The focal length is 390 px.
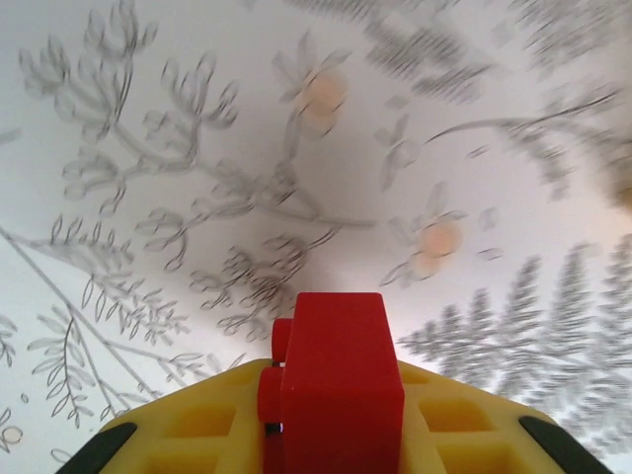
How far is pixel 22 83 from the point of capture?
0.097m

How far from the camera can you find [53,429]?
12.2cm

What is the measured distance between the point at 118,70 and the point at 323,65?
54 millimetres

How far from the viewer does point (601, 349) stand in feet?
0.479

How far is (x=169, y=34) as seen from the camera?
99mm

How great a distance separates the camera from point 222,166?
10.9 centimetres

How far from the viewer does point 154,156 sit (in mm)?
106

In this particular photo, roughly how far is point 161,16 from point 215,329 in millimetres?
89

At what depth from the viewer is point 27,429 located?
121 millimetres

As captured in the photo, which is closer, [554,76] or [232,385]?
[232,385]

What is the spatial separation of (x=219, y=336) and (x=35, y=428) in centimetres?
6.5

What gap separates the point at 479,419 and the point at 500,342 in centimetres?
8.2

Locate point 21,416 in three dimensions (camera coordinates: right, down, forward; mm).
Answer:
(-93, 56, 119)

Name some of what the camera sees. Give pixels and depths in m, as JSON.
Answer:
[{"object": "table", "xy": [149, 148], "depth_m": 0.105}]

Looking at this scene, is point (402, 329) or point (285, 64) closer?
point (285, 64)

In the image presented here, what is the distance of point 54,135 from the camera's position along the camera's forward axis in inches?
3.98

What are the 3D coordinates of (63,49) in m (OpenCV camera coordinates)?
(-0.065, -0.048, 0.096)

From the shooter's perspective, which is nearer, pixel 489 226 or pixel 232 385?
pixel 232 385
